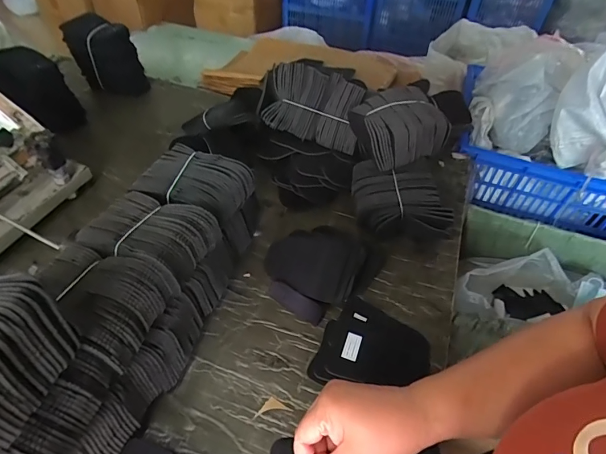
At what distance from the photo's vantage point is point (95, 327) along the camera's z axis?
0.397 m

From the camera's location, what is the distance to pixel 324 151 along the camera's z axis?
0.827 m

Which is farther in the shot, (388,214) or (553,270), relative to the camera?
(553,270)

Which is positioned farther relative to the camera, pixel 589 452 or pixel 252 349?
pixel 252 349

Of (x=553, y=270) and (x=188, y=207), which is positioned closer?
(x=188, y=207)

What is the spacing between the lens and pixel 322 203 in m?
0.768

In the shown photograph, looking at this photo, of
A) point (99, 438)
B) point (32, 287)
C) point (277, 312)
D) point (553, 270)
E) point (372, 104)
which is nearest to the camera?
point (32, 287)

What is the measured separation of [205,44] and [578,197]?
1.272 meters

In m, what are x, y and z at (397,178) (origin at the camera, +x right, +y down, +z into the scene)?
(0.171, -0.087, 0.692)

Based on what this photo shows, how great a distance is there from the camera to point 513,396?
1.047 feet

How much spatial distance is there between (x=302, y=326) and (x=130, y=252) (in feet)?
0.907

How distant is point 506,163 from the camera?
900 mm

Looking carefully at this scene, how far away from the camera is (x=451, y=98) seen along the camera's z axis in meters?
0.861

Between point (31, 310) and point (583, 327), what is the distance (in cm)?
47.2

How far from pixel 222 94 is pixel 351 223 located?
0.547m

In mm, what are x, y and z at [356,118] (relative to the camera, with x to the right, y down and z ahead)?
(102, -209, 739)

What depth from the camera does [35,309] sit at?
31.9 centimetres

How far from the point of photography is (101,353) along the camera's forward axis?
1.283 feet

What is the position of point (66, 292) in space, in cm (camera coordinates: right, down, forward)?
(-26.2, 7.3, 42.7)

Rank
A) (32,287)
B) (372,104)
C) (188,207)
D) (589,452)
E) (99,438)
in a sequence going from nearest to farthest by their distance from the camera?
(589,452), (32,287), (99,438), (188,207), (372,104)

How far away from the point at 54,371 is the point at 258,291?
1.084 feet

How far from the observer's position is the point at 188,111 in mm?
967

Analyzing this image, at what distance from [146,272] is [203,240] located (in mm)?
92
